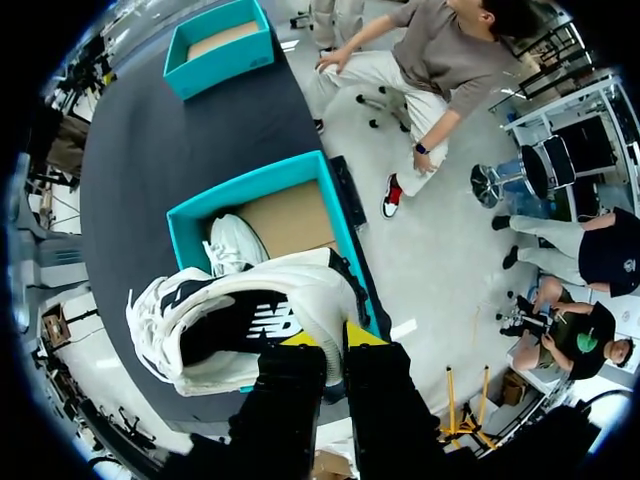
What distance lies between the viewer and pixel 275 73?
42.6 centimetres

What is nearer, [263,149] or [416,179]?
[263,149]

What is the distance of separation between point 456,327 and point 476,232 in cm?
77.6

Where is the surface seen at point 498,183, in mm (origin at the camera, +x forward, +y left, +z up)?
(1226, -1269, 490)

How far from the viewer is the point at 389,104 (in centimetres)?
121.6

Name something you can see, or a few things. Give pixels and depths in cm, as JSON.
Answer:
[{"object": "box", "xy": [345, 235], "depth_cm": 32.9}]

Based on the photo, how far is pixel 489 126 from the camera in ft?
4.64

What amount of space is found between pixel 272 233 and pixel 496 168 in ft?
6.57

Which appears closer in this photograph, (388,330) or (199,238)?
(199,238)

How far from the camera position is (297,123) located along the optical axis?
1.450ft

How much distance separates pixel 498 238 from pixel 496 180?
1.701 feet

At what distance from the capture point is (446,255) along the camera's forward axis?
135.8 cm

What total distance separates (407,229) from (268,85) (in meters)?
1.14

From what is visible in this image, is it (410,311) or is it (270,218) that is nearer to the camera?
(270,218)

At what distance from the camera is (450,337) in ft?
4.58

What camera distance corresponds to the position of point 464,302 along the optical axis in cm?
140.0

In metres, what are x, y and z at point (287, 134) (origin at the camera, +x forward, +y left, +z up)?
(0.440, 0.115, 0.265)

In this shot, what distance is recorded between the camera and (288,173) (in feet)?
1.17
